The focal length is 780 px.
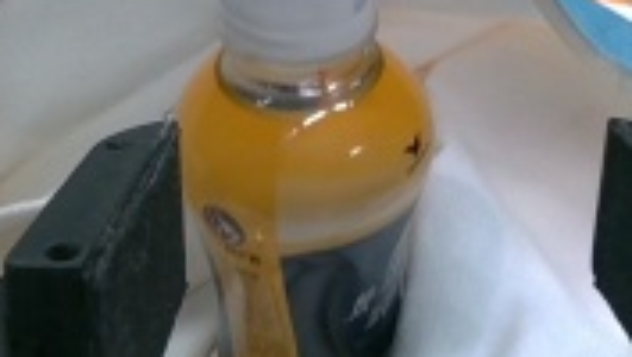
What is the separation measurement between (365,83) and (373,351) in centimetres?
8.5

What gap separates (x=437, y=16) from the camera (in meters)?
0.269

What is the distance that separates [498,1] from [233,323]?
0.439 feet

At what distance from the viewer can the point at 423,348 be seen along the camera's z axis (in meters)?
0.208

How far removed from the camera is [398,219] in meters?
0.176

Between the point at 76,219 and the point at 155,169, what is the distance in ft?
0.049

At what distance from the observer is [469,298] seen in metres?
0.216

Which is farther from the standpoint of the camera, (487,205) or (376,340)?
(487,205)

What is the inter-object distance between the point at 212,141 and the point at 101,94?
97mm

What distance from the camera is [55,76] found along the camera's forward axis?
23.2 cm

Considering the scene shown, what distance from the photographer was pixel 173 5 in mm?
237

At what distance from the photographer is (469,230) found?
23.1 centimetres

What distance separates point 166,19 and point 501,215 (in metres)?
0.120

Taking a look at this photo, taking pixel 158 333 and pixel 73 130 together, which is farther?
pixel 73 130

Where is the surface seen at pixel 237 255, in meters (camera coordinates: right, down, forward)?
(-0.018, 0.017, 0.175)

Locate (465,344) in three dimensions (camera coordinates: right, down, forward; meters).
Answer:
(0.040, 0.044, 0.208)

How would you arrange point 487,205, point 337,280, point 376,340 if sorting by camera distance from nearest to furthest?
point 337,280 < point 376,340 < point 487,205

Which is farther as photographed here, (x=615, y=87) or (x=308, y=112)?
(x=615, y=87)

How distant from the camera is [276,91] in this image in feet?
0.508

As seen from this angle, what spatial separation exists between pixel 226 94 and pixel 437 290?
91 millimetres

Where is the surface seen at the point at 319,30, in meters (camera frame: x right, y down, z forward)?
(0.001, -0.028, 0.144)

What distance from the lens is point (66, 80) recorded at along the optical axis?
0.770 feet

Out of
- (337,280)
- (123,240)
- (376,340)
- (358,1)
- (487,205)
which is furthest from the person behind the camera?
(487,205)
